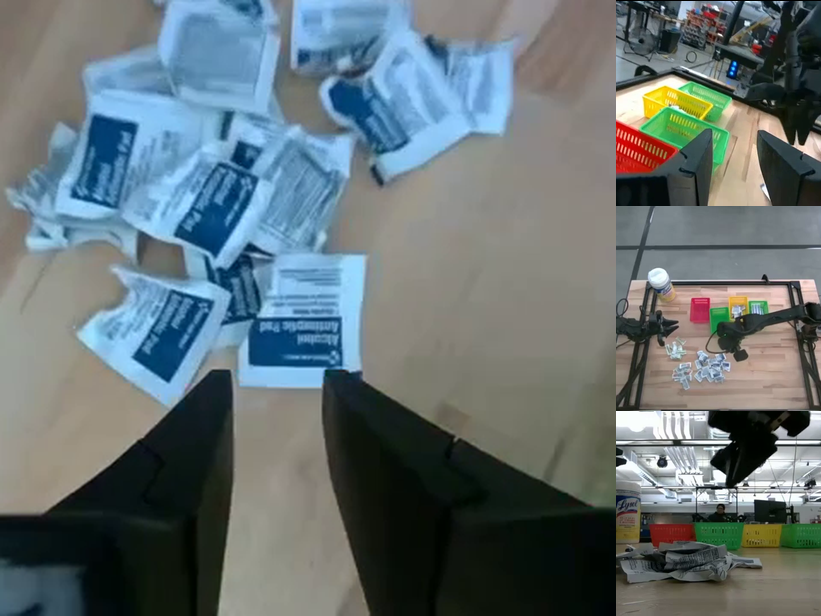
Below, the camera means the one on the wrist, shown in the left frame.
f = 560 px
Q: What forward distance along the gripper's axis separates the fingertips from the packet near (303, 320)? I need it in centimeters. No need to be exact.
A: 11 cm ahead.
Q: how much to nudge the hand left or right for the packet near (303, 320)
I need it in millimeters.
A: For the packet near (303, 320): 16 mm right.
